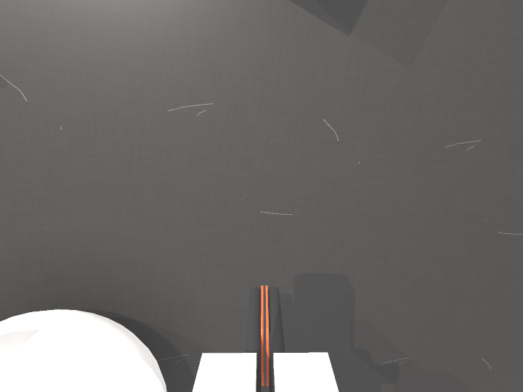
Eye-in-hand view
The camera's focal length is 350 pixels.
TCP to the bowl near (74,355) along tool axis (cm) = 5
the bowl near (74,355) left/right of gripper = left
